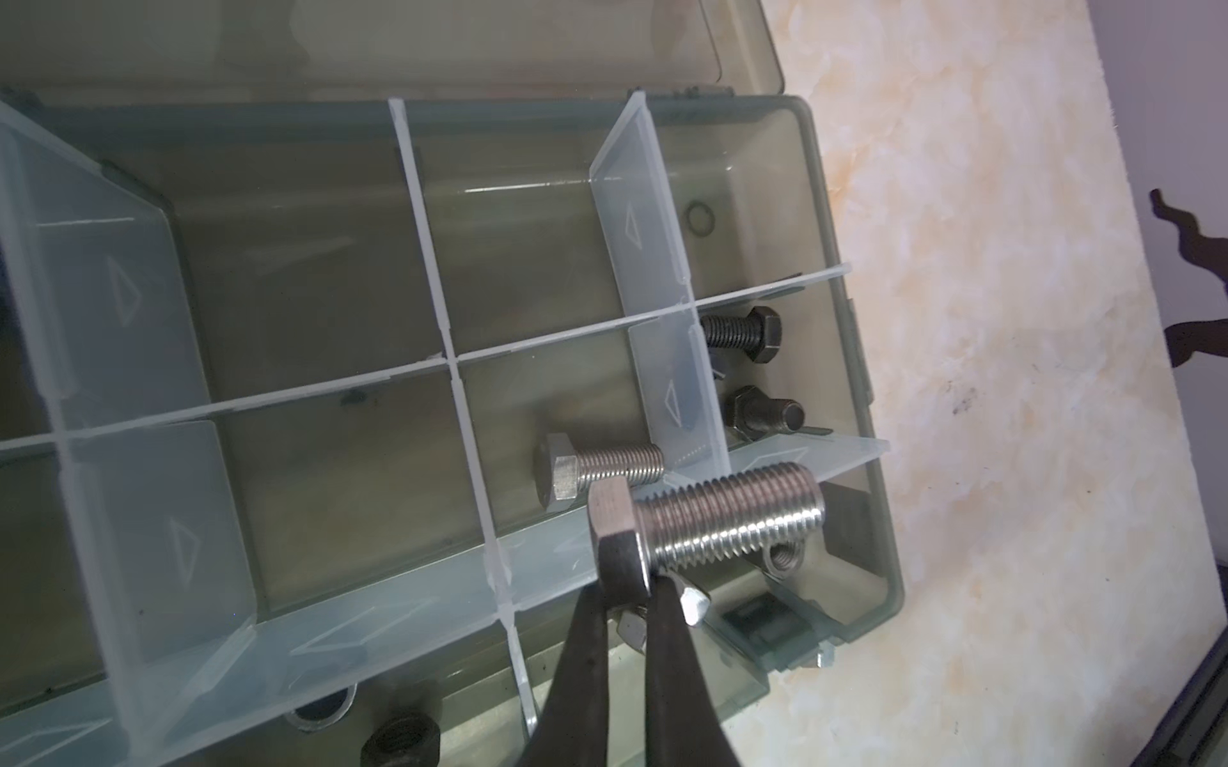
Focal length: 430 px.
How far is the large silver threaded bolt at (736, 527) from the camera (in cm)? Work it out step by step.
Real size ≈ 5.0 cm
Endpoints: (594, 544), (823, 517)
Size in the image = sqrt((823 - 594)^2 + (544 - 517)^2) = 231 px
Depth = focal length * real size / size in the image = 430 * 5.0 / 231 = 9.3 cm
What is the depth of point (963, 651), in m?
0.258
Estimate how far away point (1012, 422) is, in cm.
28.6
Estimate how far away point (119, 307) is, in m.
0.103
